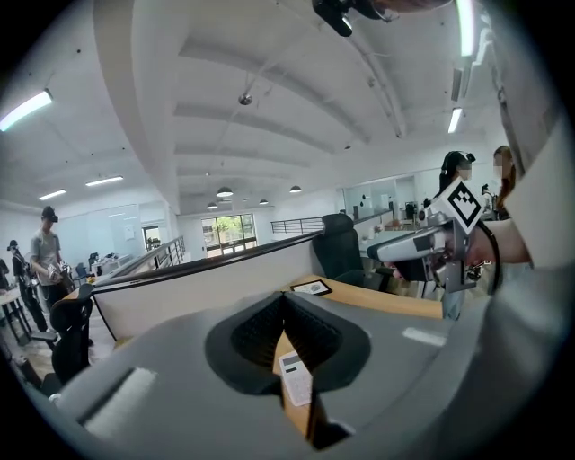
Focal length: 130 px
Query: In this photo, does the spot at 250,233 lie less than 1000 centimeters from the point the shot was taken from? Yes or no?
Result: yes
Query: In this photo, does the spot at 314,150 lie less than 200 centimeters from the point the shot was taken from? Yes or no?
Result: no
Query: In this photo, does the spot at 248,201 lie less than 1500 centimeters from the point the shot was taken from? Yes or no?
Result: yes
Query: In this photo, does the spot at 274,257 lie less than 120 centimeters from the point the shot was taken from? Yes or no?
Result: yes
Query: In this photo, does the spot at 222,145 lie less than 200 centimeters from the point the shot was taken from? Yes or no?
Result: no
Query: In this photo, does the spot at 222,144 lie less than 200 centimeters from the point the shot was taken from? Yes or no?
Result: no
